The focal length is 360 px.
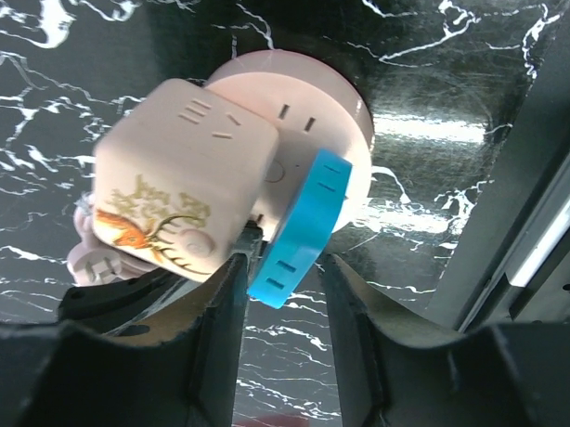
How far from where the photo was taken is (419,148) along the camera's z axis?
0.191 m

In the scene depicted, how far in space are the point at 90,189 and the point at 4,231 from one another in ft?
0.419

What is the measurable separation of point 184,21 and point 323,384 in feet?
1.195

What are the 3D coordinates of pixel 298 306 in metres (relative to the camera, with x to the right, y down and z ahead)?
(0.011, 0.079, 0.306)

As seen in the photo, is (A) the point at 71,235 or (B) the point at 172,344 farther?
(A) the point at 71,235

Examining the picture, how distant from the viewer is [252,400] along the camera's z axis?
46.0 centimetres

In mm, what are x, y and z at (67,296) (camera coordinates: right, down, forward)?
(-126, 48, 210)

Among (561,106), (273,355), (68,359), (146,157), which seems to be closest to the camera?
(68,359)

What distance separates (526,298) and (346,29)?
206 millimetres

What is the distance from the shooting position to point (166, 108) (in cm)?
13.8

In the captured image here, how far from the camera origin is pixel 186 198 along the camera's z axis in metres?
0.125

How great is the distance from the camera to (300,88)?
153mm

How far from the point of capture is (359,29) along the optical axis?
160mm

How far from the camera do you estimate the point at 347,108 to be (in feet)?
0.517

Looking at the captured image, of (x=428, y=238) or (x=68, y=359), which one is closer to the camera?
(x=68, y=359)

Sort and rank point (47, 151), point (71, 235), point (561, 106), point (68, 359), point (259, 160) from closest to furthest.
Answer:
point (68, 359) → point (259, 160) → point (561, 106) → point (47, 151) → point (71, 235)

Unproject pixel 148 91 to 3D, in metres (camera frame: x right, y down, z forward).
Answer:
(-0.075, -0.068, 0.202)

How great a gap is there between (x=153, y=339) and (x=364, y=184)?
131mm

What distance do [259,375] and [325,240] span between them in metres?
0.330

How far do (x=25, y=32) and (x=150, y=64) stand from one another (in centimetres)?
7.0

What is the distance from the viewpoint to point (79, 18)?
0.599 ft

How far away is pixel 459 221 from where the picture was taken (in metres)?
0.216

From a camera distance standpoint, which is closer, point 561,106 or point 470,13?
point 470,13
